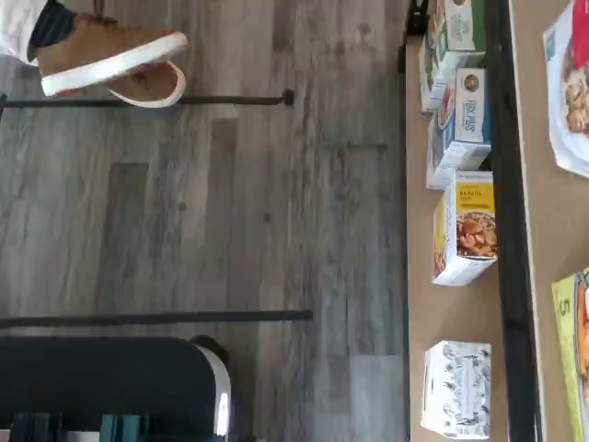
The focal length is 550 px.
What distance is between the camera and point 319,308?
103.9cm

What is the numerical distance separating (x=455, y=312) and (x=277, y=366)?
342 millimetres

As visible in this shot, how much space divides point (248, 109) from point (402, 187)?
0.36 meters

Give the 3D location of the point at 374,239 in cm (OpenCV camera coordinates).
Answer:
(13.8, 1.7, 106.3)

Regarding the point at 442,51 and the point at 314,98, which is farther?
the point at 314,98

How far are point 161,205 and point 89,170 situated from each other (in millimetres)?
174

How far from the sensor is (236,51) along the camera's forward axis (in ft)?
3.91

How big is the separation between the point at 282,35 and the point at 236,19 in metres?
0.11

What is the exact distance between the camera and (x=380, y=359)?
1.01 metres

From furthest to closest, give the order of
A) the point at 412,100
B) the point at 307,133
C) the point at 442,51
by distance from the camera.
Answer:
the point at 307,133
the point at 412,100
the point at 442,51

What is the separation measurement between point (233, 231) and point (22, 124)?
52.2 centimetres

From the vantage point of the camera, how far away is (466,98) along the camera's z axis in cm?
78.0

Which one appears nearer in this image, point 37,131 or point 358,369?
point 358,369

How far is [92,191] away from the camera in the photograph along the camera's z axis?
1139 mm

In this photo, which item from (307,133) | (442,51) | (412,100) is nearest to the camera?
(442,51)

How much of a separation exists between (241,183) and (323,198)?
169mm

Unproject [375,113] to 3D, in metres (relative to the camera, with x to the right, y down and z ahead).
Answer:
(0.150, -0.239, 1.131)

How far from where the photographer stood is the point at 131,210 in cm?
112.1

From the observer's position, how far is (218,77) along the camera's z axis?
46.46 inches

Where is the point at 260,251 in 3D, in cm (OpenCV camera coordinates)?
(-8.1, 4.0, 107.6)

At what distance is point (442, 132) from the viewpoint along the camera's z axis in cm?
84.3

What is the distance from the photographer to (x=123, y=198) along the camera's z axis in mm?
1129

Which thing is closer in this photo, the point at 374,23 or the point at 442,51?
the point at 442,51
